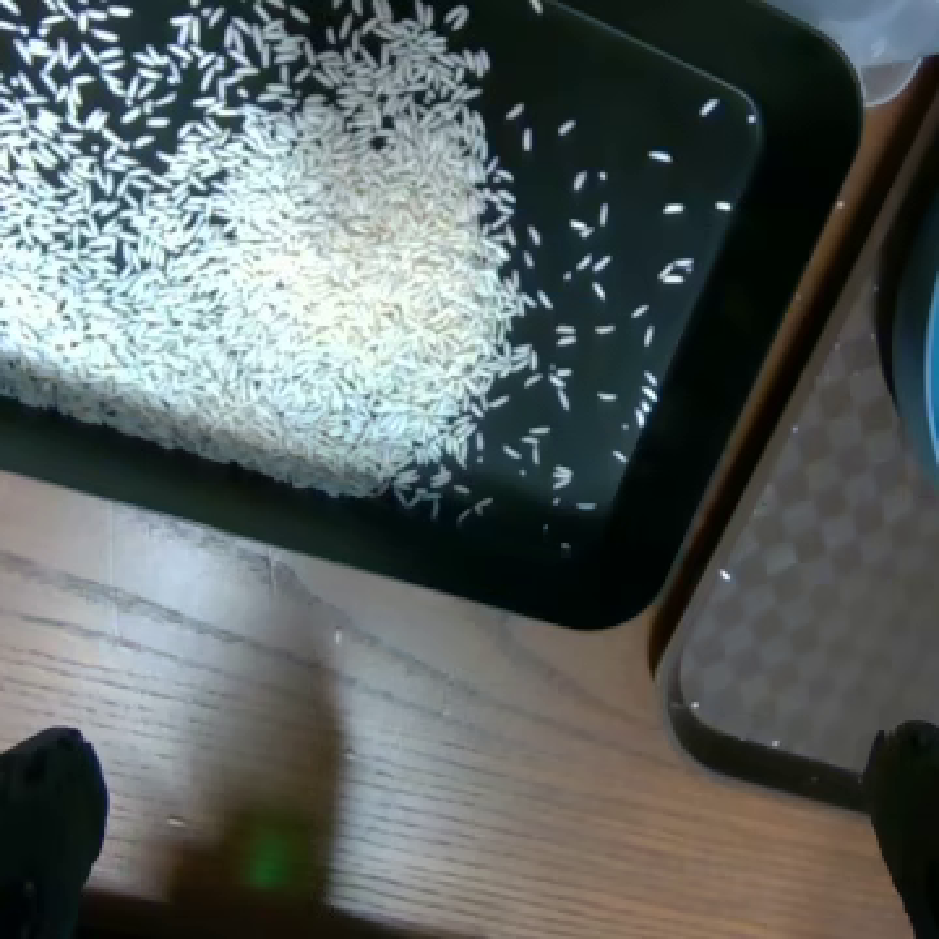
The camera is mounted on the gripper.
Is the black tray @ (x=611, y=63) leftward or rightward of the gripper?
right
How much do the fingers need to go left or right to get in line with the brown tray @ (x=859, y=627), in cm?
right: 15.1
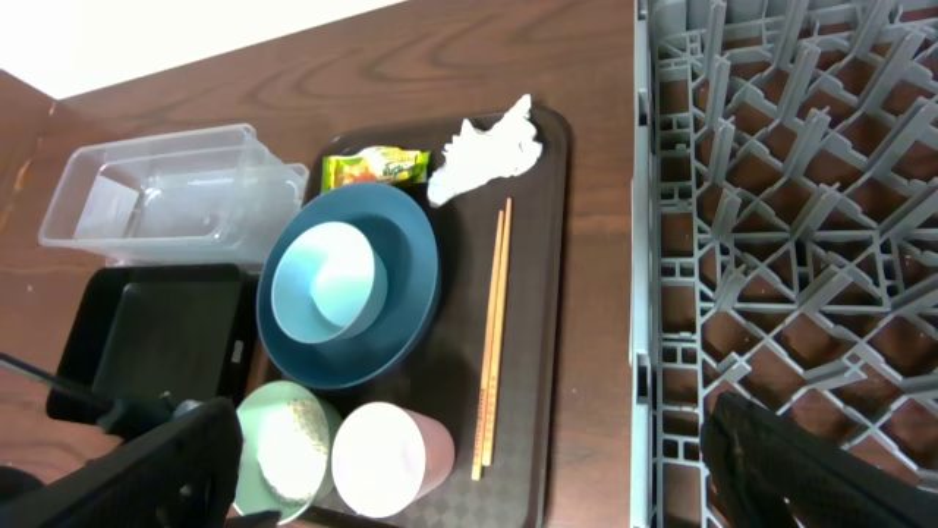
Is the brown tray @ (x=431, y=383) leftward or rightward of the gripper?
left
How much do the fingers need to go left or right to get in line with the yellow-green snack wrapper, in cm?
left: 8.2
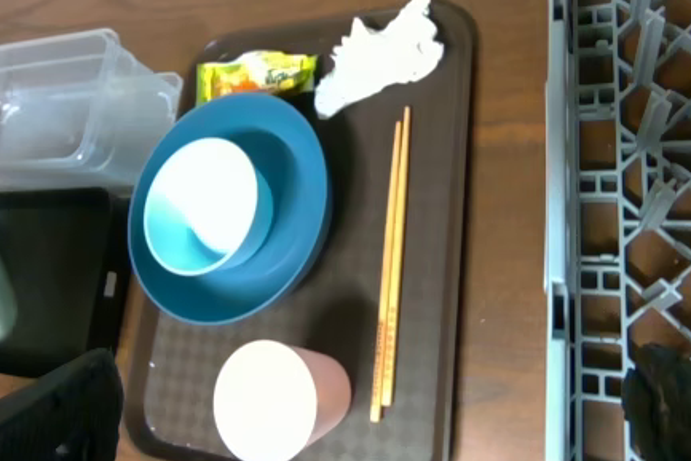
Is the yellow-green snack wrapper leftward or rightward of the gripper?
left
